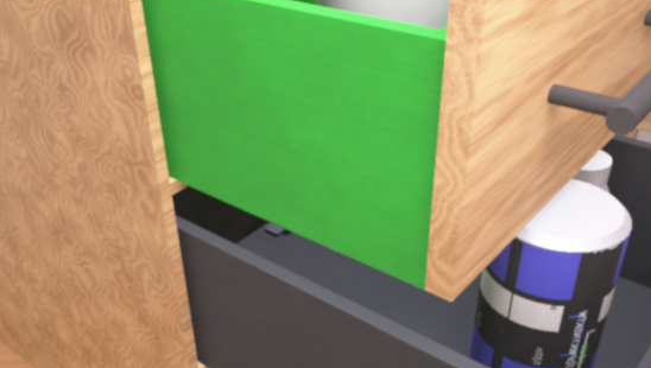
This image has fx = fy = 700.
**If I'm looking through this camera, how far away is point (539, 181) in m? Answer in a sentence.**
The depth at point (539, 181) is 0.313 meters.

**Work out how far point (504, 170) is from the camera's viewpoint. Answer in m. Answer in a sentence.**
Along the camera's viewing axis, point (504, 170) is 0.273 meters out.

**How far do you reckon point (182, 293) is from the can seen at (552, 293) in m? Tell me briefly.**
Straight-line distance, point (182, 293) to the can seen at (552, 293): 0.198 meters.

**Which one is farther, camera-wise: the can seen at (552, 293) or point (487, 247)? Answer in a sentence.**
Between the can seen at (552, 293) and point (487, 247), the greater distance from the camera belongs to the can seen at (552, 293).

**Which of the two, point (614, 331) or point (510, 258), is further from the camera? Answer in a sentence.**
Comparing point (510, 258) and point (614, 331), the more distant object is point (614, 331).

